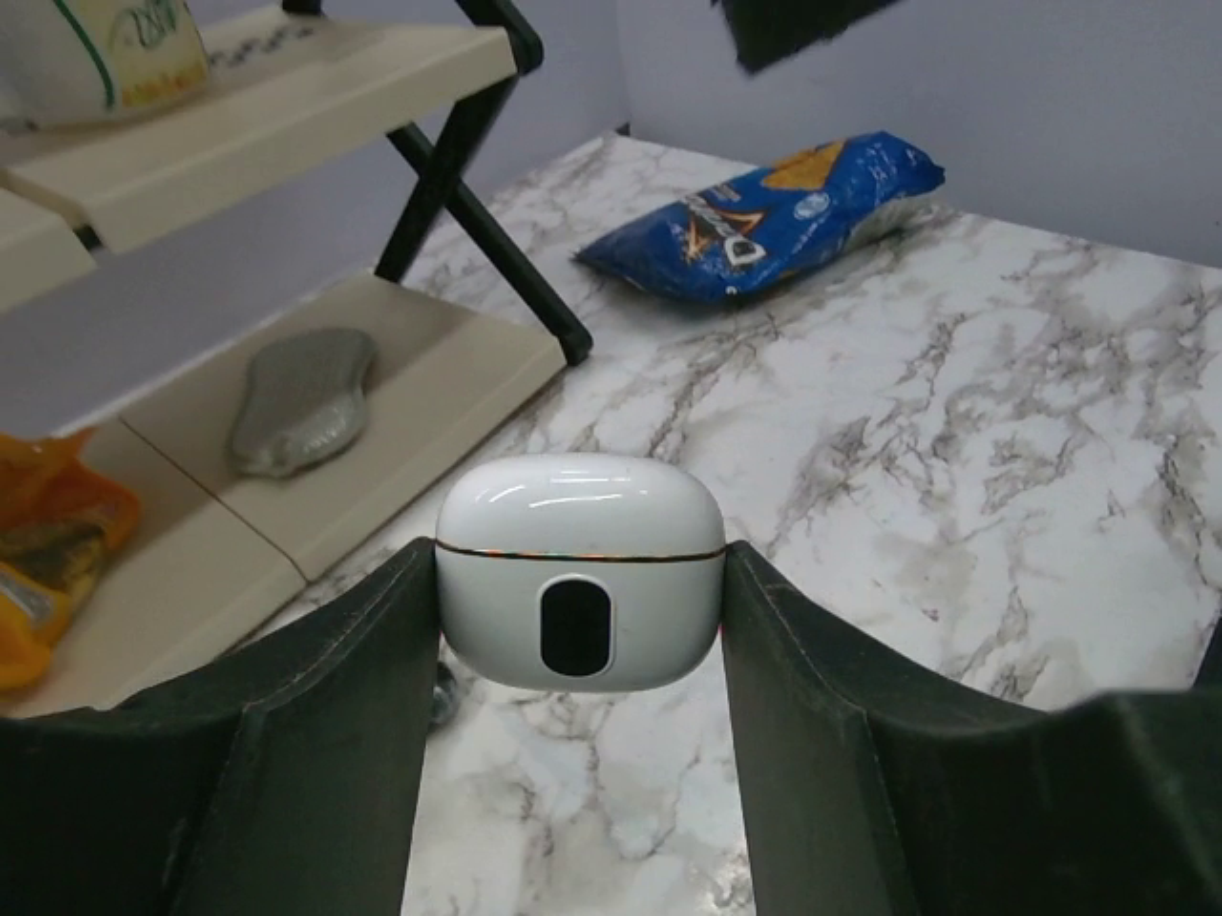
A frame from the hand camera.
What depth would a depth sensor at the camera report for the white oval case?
5.1 inches.
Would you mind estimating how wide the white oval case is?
2.0 inches.
